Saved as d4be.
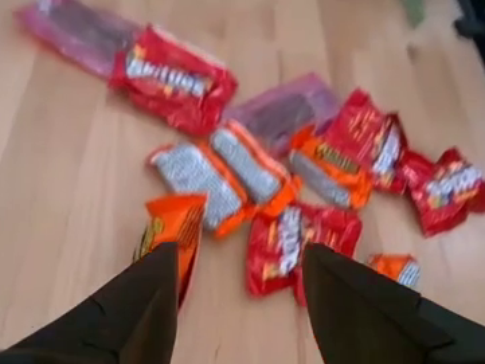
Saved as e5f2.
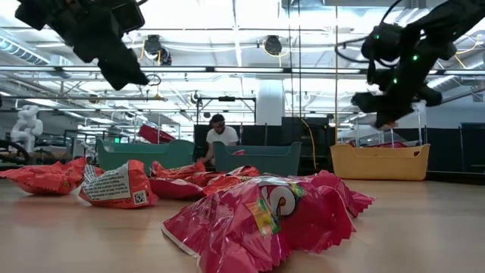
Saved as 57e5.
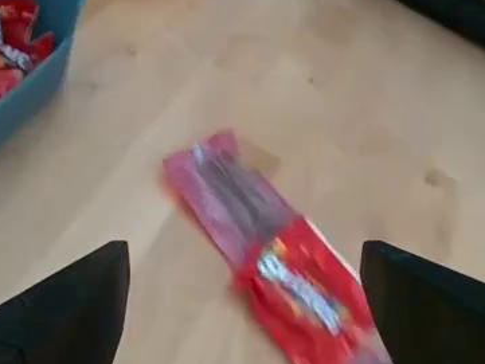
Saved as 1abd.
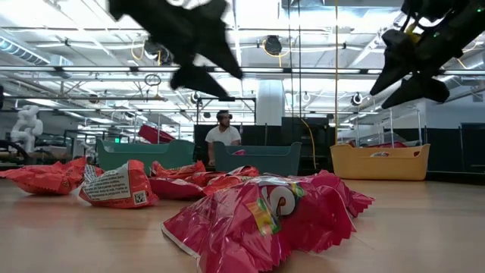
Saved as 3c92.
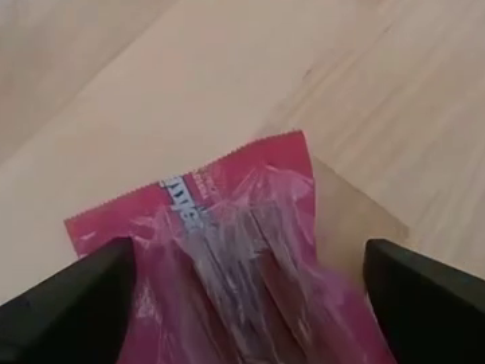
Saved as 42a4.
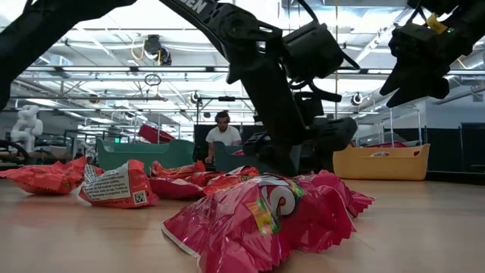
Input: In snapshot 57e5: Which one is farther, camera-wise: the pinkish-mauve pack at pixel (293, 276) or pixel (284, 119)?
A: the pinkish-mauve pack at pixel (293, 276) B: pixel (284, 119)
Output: B
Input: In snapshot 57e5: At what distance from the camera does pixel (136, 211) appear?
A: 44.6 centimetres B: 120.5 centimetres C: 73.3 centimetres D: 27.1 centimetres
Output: D
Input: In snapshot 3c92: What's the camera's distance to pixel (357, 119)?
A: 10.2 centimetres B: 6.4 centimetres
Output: A
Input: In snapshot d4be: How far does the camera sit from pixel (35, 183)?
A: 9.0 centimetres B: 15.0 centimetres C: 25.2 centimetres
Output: C
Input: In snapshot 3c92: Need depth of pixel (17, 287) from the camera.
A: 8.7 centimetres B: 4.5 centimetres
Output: A
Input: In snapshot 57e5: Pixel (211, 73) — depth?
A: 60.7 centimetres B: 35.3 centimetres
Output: B
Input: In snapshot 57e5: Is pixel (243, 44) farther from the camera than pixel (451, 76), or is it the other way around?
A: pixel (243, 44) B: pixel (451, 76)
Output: B
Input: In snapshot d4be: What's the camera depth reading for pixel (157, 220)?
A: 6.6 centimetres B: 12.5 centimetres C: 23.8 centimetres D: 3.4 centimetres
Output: C
